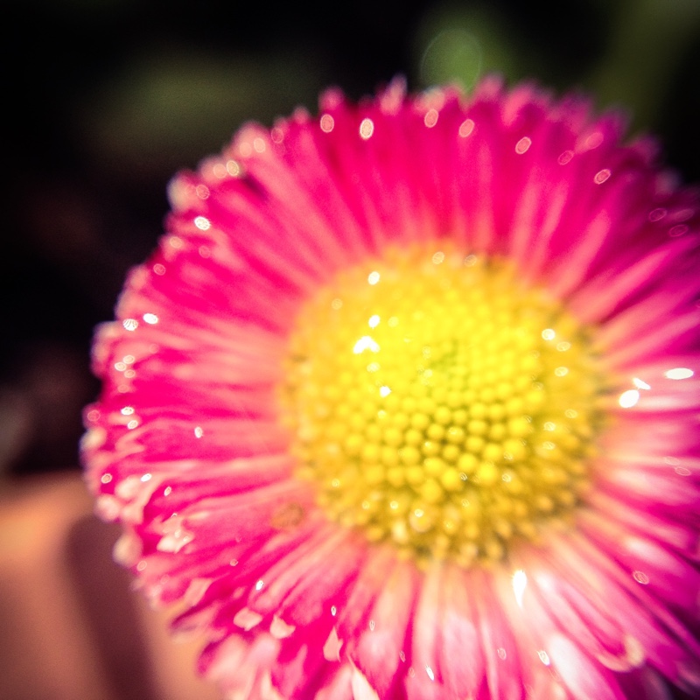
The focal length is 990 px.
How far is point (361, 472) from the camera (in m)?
0.039
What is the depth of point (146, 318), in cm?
3.7
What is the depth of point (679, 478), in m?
0.035
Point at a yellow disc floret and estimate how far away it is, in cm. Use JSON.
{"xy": [440, 404], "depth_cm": 3.8}
